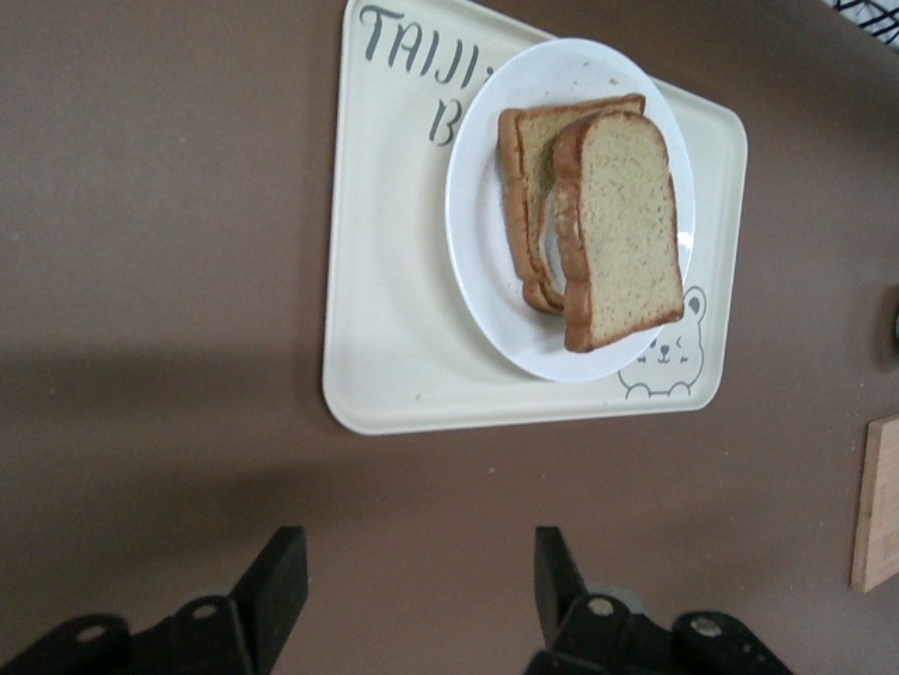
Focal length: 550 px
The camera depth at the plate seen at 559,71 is 35.4 cm.
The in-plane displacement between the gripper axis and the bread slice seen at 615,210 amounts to 11.0 cm to the right and 12.9 cm up.
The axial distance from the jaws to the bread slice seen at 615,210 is 18.5 cm.
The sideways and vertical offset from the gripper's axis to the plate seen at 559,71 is 7.9 cm to the right and 22.3 cm up.
